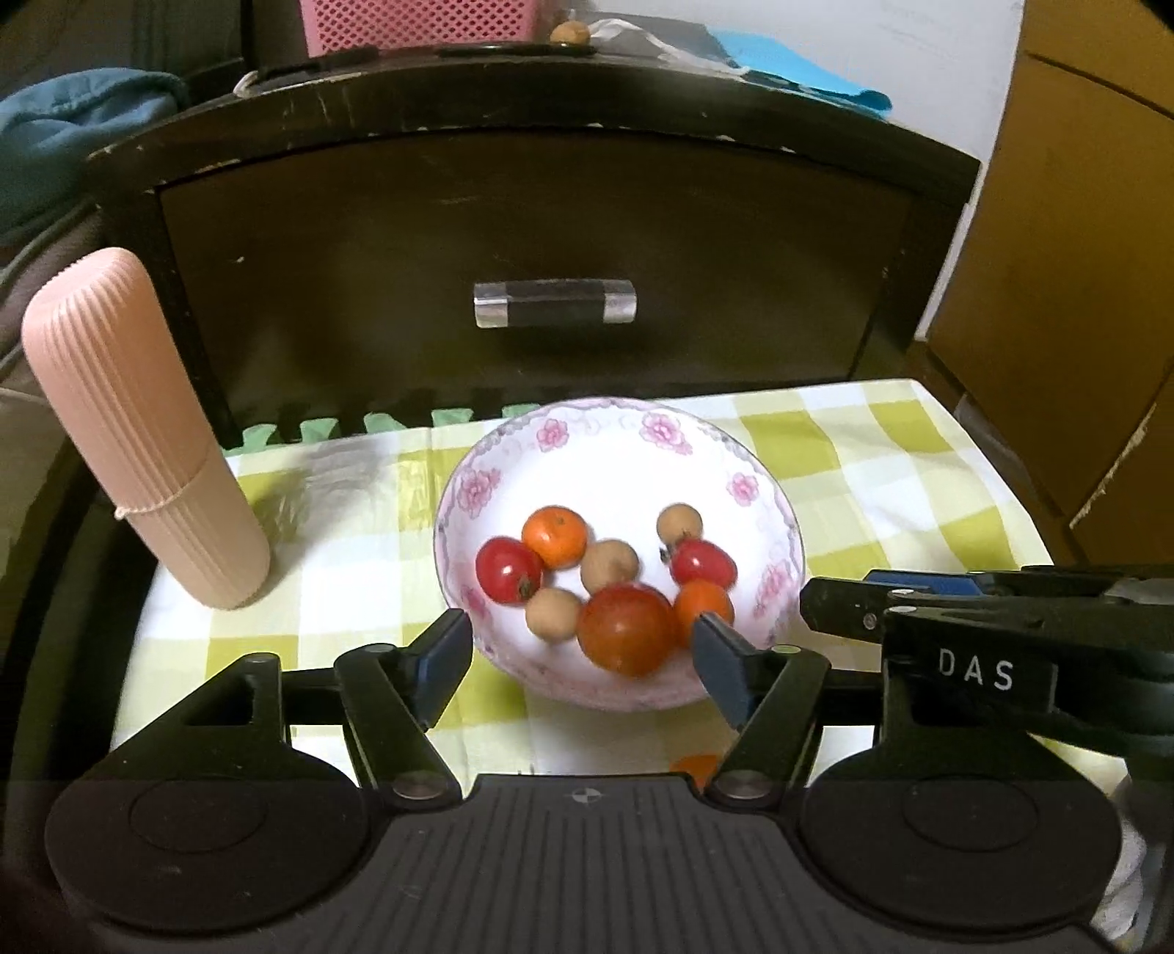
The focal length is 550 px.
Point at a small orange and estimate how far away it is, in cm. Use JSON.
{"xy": [552, 531], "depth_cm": 26.3}
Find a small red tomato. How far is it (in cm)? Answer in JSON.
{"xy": [507, 564], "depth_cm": 24.5}
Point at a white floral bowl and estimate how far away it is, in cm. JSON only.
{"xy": [609, 459], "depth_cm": 32.3}
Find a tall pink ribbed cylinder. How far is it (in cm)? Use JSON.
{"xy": [128, 372], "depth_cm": 14.0}
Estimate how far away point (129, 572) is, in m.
0.25
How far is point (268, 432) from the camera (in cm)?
33.0
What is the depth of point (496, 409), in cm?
36.0
